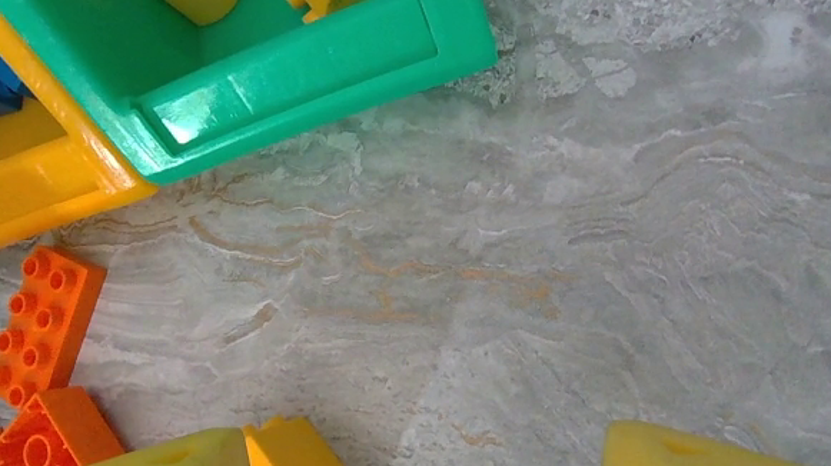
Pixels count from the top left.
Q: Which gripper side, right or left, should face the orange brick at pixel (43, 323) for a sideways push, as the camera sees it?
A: left
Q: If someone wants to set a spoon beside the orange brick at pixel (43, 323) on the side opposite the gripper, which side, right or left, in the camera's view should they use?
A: left
